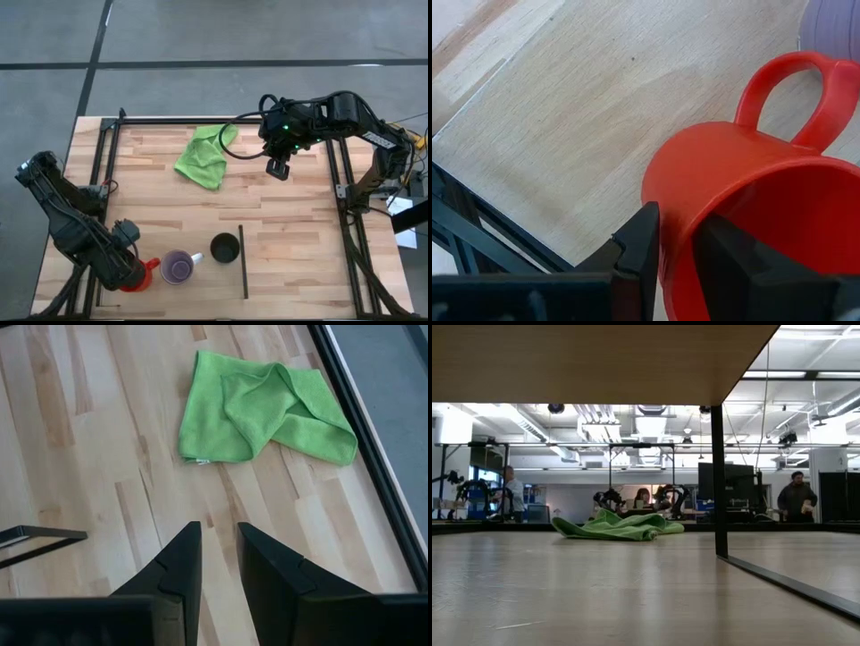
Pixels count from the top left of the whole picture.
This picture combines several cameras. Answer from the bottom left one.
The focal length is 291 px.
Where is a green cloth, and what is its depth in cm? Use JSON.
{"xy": [261, 410], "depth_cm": 46.5}
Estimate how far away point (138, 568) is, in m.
0.436
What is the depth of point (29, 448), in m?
0.465
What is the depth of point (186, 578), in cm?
6.5
